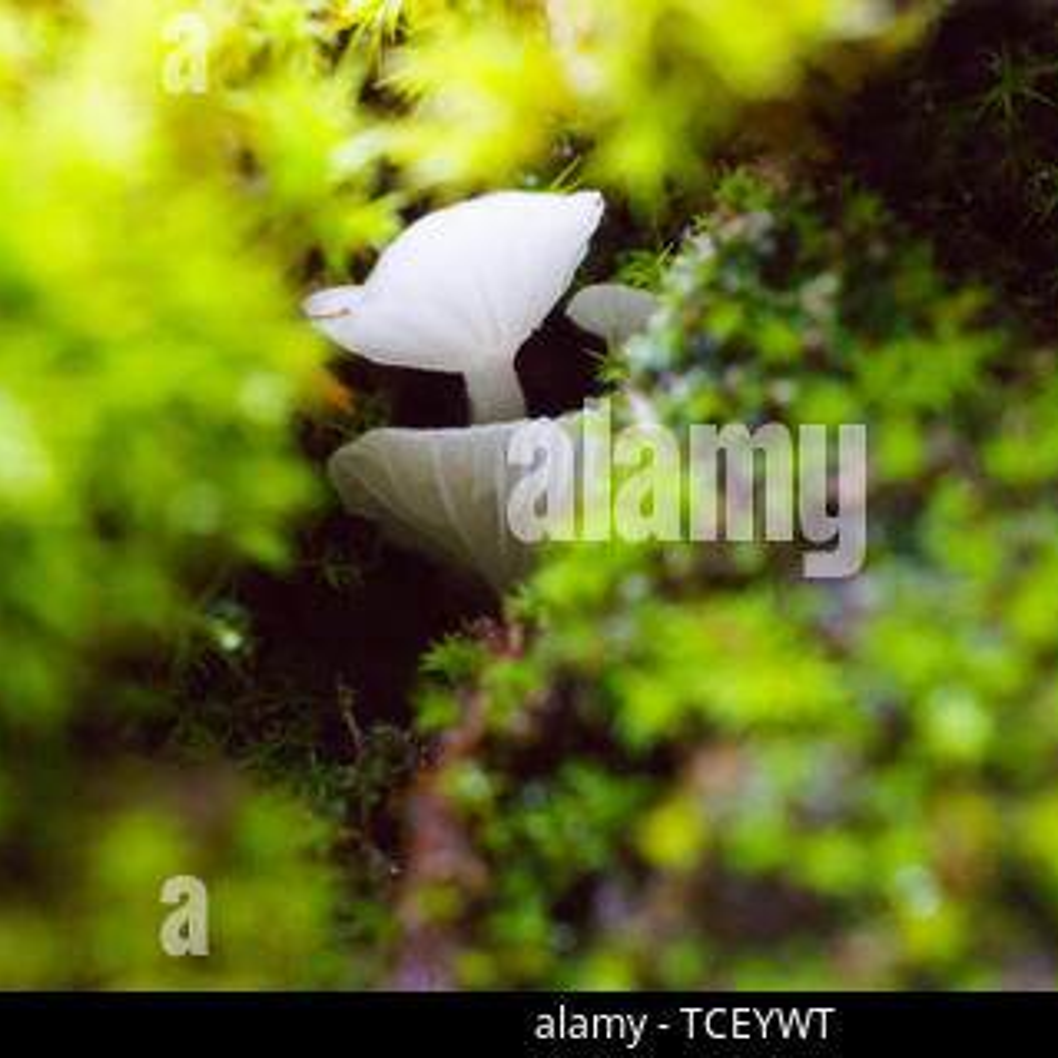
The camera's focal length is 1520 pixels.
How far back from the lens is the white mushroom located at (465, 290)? Approximately 4.0 in
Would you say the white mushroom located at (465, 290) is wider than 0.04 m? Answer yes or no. No
